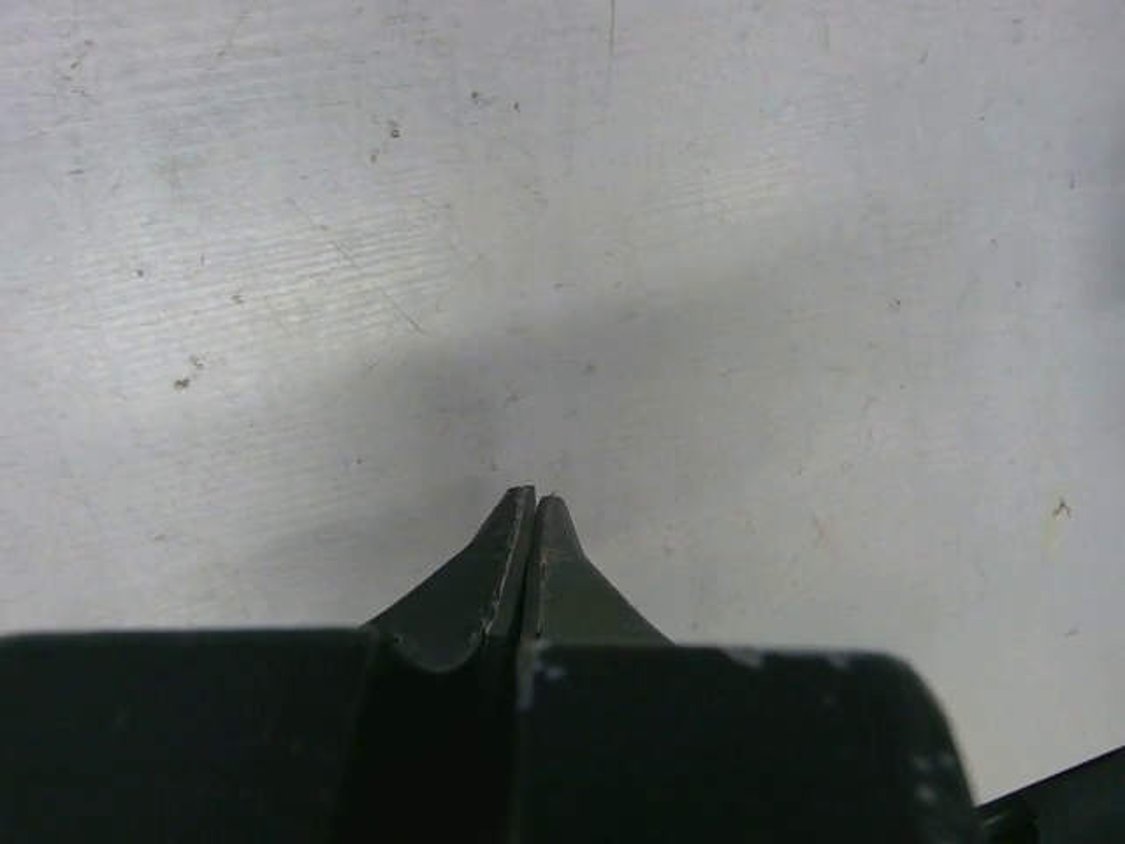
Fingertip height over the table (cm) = 5.1
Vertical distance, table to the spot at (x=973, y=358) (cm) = 0.0
